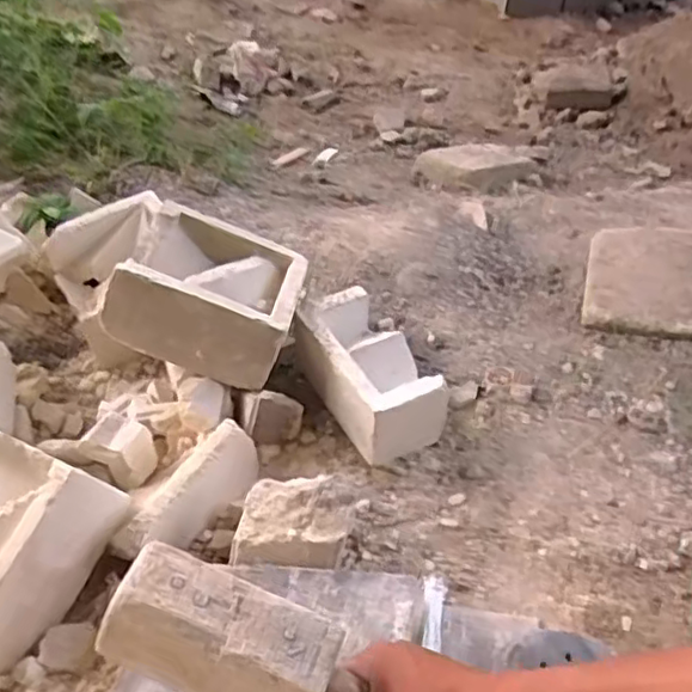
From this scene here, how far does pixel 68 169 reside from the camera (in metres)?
1.279

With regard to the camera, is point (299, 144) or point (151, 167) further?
point (299, 144)

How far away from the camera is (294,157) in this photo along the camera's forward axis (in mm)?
1717

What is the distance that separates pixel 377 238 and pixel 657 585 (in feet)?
2.088

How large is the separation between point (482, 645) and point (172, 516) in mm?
326

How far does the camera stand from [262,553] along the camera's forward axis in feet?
2.260

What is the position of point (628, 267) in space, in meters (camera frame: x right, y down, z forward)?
(0.382, -0.107, 0.982)

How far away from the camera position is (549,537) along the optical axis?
30.08 inches

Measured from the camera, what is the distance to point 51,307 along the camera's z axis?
1.044 meters

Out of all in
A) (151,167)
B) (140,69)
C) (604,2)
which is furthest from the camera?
(604,2)

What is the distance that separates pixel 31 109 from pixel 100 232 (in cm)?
44.3

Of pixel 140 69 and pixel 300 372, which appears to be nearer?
pixel 300 372

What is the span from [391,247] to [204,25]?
1406 mm

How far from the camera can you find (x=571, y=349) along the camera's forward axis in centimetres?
94.5

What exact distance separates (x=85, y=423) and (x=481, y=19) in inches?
77.12

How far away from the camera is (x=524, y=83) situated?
1988mm

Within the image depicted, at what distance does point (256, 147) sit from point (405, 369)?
3.550ft

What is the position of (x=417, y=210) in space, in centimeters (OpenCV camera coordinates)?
(12.0, -22.6, 122.9)

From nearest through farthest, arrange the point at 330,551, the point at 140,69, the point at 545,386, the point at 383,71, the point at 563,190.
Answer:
the point at 330,551
the point at 545,386
the point at 563,190
the point at 140,69
the point at 383,71

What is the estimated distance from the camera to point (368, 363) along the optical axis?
85.2 centimetres

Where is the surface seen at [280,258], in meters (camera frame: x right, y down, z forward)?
(-0.084, -0.112, 0.954)

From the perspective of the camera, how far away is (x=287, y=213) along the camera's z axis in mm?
1238

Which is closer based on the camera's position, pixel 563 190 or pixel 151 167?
pixel 151 167
